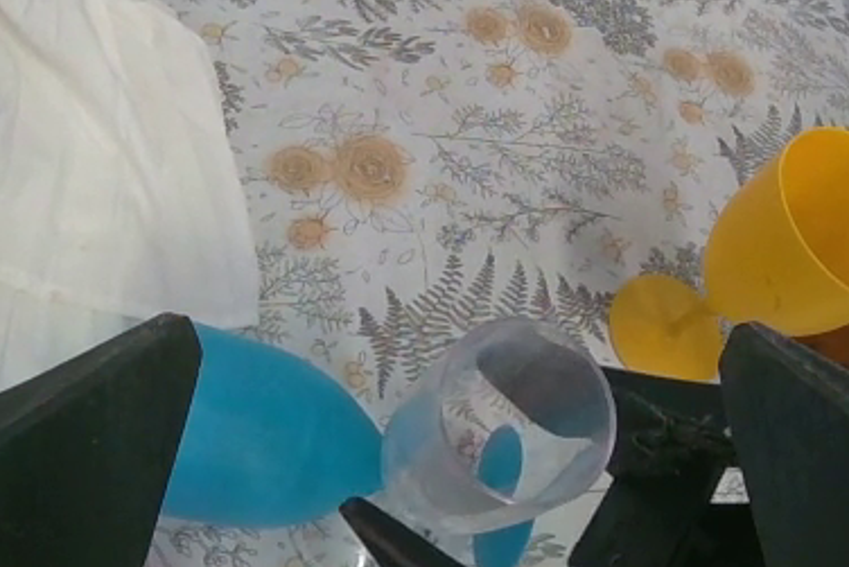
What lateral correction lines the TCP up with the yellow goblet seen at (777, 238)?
About 13.4 cm right.
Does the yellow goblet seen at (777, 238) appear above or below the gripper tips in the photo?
In the photo, the yellow goblet seen at (777, 238) is above the gripper tips.
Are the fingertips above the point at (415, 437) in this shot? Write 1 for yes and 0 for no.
1.
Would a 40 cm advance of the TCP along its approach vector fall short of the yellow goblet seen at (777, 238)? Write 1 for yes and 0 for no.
0
